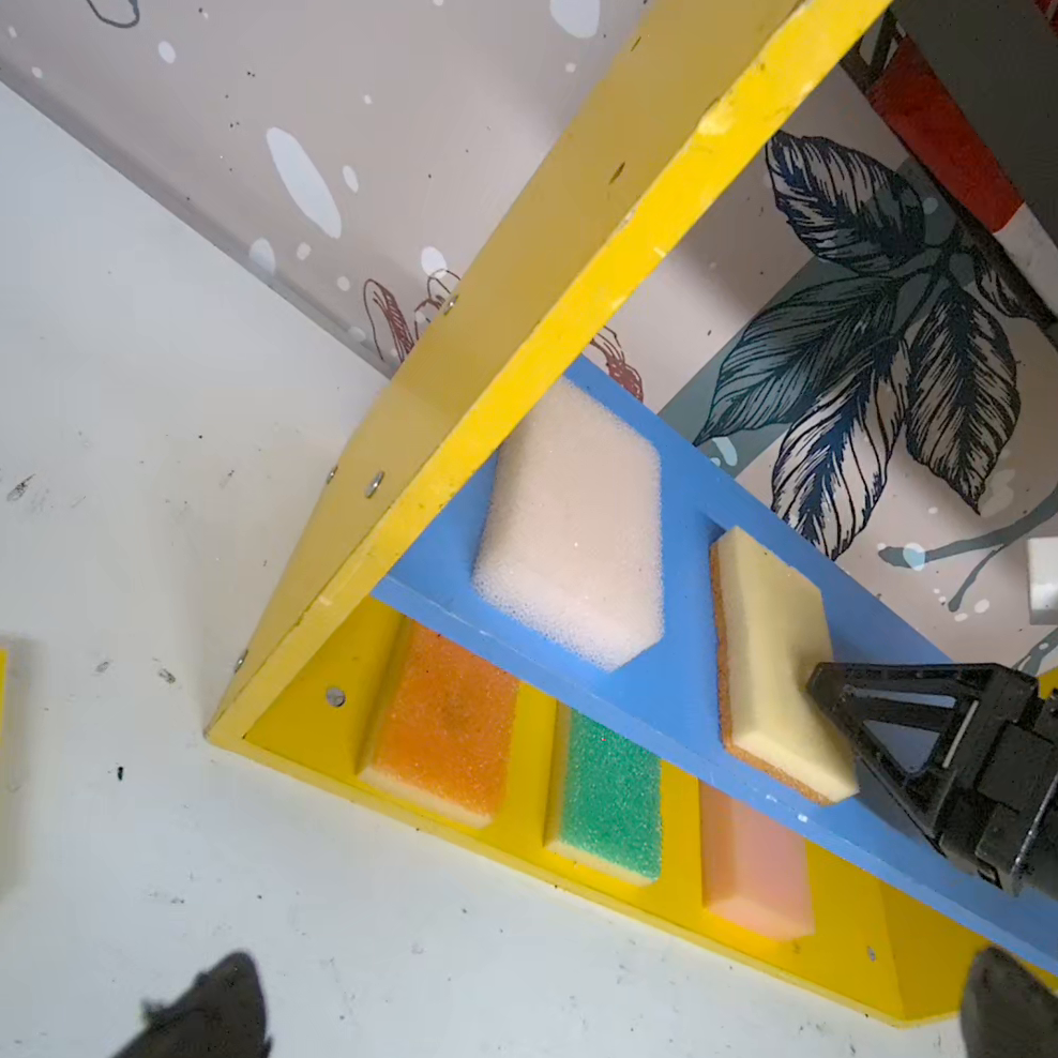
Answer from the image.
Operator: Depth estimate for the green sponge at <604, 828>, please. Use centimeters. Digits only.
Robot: 39.6
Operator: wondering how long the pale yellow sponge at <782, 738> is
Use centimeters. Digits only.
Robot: 12.4
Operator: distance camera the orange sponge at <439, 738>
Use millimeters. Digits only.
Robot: 353
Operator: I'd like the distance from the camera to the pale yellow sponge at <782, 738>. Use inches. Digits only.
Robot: 12.2
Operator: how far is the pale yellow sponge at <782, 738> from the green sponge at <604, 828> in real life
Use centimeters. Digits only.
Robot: 13.3
